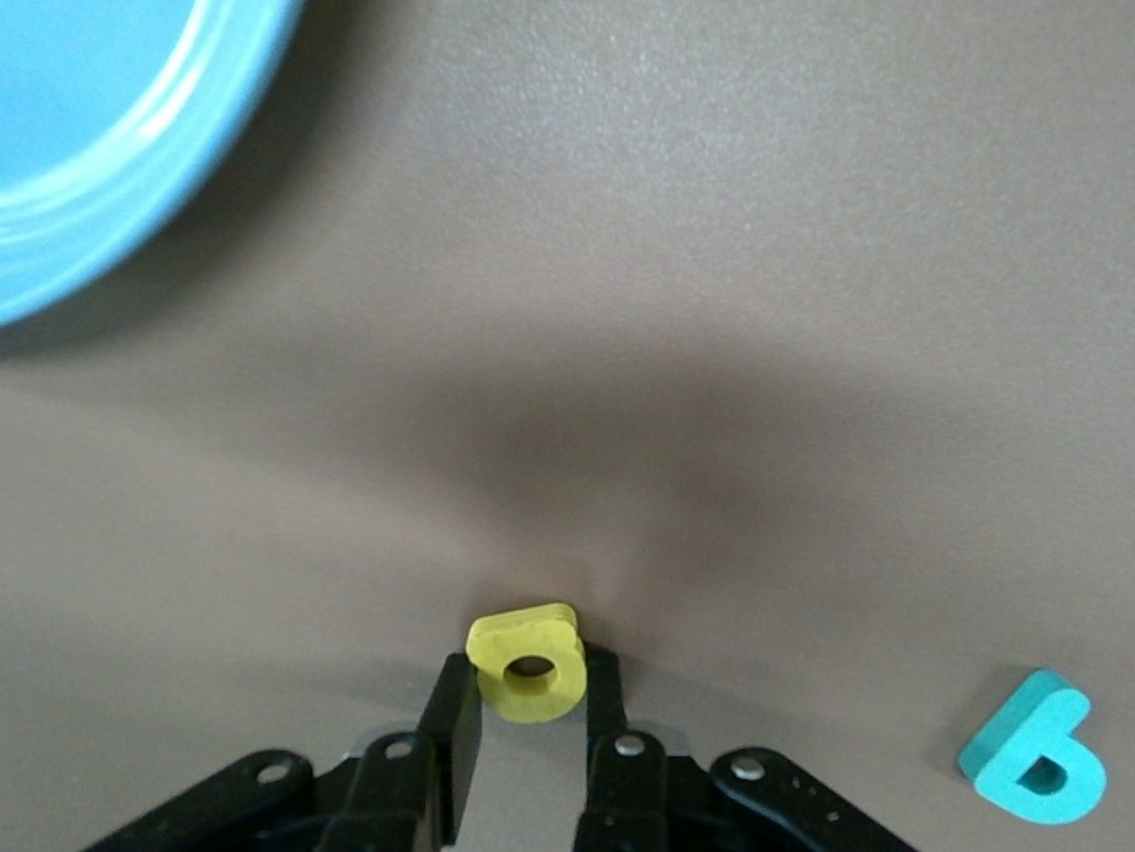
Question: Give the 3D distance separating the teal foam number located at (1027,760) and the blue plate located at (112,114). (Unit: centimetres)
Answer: approx. 22 cm

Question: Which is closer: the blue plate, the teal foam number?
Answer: the blue plate

